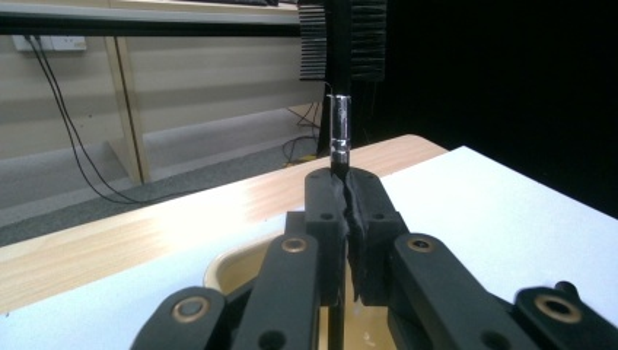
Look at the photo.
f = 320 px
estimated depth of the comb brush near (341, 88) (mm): 98
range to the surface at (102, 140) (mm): 1194
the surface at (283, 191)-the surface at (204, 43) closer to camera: surface at (283, 191)
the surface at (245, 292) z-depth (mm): 67
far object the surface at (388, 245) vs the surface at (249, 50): surface at (249, 50)
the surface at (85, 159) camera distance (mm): 1228
